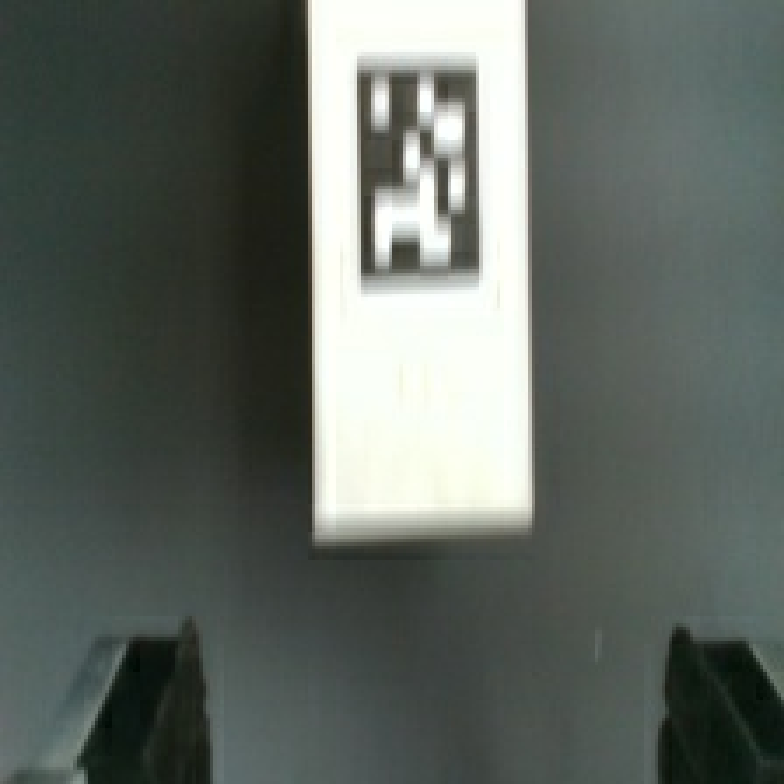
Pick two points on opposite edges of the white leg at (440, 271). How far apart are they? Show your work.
Real size ≈ 3.5 cm
Edge pixels: (314, 273), (531, 271)
Size in pixels = √((531 − 314)² + (273 − 271)²) = 217 px
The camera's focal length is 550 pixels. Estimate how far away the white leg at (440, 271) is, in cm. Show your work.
Depth = focal length × real size ÷ size in pixels = 550 × 3.5 ÷ 217 = 8.9 cm
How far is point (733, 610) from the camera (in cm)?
12.7
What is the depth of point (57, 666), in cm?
11.6
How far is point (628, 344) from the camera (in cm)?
12.7
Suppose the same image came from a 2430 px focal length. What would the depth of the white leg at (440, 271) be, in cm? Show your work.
Depth = focal length × real size ÷ size in pixels = 2430 × 3.5 ÷ 217 = 39.2 cm
